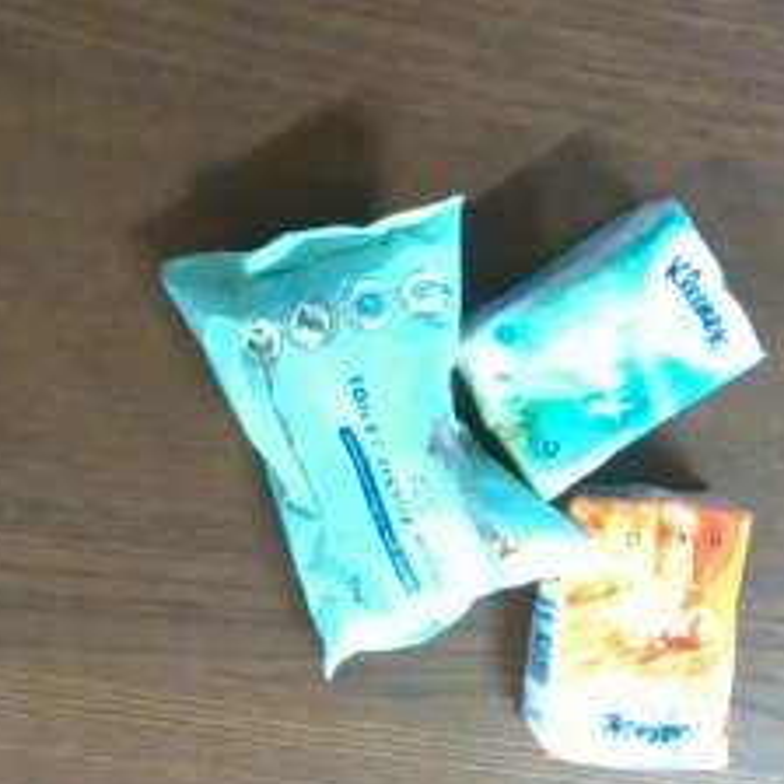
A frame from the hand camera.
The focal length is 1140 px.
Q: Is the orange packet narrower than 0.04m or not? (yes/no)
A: no
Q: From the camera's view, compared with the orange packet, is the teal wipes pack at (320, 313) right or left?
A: left
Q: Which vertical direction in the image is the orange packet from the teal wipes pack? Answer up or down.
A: down
